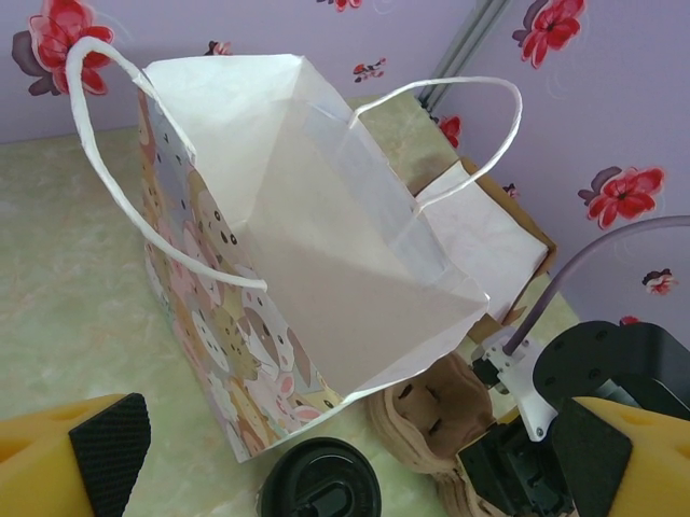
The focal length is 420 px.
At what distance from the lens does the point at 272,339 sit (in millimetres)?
209

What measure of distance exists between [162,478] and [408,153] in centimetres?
56.5

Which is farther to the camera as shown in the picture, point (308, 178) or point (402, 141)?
point (402, 141)

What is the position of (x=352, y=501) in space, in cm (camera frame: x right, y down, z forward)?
(0.5, 17.3, 29.9)

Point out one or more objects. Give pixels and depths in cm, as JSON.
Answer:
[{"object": "paper bag", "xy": [323, 268], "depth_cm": 37.6}]

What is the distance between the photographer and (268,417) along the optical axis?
0.267 meters

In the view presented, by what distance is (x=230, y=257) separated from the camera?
0.215 meters

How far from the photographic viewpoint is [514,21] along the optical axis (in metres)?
0.670

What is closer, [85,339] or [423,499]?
[85,339]

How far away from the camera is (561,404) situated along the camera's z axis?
220 mm

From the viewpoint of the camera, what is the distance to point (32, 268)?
16.25 inches

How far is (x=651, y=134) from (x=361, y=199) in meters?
0.504

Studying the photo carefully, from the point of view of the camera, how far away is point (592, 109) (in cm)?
62.2

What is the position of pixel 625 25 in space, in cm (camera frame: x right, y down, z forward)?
(37.4, -31.1, 55.9)

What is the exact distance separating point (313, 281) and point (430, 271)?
148mm

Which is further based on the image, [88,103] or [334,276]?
[88,103]

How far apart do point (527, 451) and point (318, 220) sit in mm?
236

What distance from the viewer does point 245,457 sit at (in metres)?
0.369
